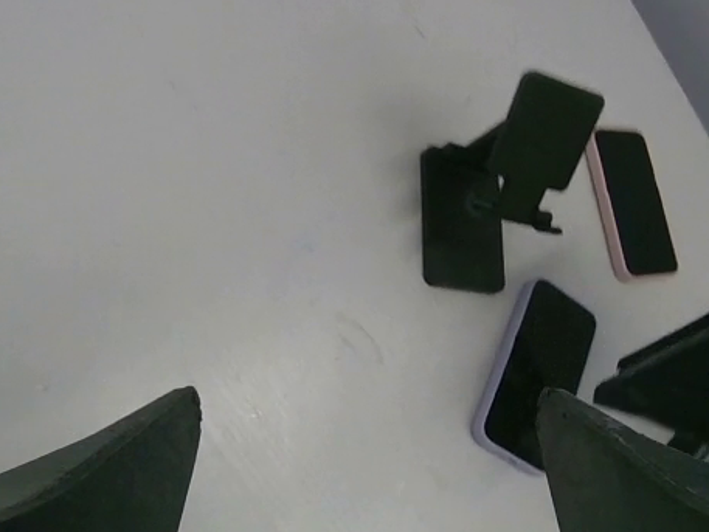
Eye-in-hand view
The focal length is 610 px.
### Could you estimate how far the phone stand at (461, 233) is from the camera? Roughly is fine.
47 cm

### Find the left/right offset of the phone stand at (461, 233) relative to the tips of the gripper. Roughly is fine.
right by 7 cm

